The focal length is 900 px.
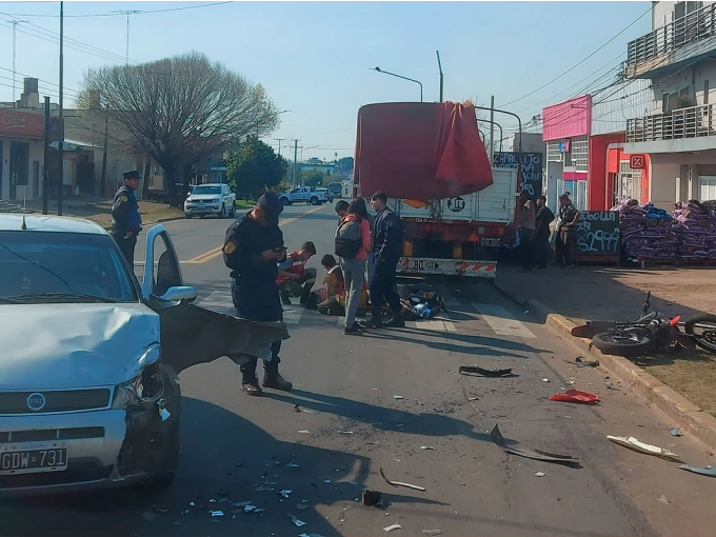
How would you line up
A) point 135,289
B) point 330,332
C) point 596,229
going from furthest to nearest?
1. point 596,229
2. point 330,332
3. point 135,289

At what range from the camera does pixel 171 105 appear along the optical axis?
192 ft

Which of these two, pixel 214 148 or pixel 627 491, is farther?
pixel 214 148

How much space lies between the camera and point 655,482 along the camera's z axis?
6.27 m

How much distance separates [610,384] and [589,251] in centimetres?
1320

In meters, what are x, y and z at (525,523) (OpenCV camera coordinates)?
(0.99, 1.51, 5.34)

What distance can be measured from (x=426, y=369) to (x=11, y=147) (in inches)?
1682

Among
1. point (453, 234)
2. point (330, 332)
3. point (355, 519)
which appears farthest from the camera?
point (453, 234)

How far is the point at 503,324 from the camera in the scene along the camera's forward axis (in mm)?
13515

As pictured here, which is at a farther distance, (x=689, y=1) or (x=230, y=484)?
(x=689, y=1)

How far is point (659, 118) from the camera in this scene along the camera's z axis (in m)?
35.1

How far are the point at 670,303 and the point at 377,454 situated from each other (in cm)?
992

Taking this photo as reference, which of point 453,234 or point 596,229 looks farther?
point 596,229

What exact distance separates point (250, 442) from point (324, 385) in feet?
7.24

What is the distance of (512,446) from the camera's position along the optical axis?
6.98m

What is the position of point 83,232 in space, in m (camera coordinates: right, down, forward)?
(-2.02, -0.27, 6.65)

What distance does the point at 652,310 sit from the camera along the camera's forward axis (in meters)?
11.2

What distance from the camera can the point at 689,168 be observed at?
3492cm

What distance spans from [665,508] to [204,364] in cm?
533

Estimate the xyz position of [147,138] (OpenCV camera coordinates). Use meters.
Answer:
(-13.71, -8.48, 58.96)

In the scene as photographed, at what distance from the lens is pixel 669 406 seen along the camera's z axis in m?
8.15

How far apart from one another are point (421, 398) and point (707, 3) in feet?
94.2

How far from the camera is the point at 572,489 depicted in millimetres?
6014
